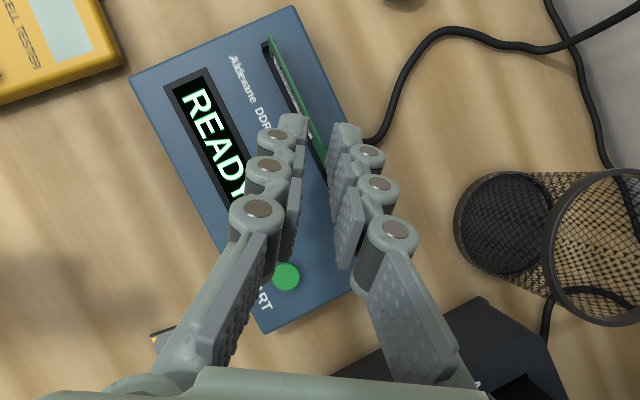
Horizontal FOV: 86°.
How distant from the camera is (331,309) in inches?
10.27

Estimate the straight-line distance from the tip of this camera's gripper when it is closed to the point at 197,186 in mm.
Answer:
97

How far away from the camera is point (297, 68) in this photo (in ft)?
0.697

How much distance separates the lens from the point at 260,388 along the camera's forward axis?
46 millimetres

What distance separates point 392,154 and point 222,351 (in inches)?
8.44

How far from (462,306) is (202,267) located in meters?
0.197

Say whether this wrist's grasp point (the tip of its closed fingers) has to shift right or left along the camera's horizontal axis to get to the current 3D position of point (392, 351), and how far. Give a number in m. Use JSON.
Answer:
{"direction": "right", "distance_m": 0.019}

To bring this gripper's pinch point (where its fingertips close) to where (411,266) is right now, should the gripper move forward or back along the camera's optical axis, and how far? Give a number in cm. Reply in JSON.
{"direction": "back", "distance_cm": 6.1}

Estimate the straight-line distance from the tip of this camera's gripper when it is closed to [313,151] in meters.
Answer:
0.063

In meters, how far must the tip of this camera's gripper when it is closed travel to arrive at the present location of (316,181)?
0.070

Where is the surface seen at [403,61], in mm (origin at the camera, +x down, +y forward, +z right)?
(-102, 254, 62)

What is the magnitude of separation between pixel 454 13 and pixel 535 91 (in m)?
0.087

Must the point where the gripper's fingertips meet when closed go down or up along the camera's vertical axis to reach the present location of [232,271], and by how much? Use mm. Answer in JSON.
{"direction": "down", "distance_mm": 33}

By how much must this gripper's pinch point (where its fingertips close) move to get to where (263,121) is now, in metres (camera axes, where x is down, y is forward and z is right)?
(-0.031, 0.063, -0.034)

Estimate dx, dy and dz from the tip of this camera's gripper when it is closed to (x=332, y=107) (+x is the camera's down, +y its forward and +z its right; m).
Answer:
(-0.040, 0.068, 0.009)

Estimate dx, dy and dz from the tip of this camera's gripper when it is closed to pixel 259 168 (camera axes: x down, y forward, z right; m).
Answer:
(0.008, -0.039, -0.018)

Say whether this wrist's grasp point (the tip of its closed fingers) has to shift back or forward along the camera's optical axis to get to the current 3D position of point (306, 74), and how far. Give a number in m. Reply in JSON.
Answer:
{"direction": "forward", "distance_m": 0.065}

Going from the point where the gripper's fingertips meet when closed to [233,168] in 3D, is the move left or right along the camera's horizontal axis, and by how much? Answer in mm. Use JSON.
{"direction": "left", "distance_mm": 52}

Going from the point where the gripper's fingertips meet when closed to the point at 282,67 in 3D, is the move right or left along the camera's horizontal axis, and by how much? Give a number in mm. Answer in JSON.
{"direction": "left", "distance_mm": 19}

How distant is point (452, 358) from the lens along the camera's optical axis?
6.8 centimetres
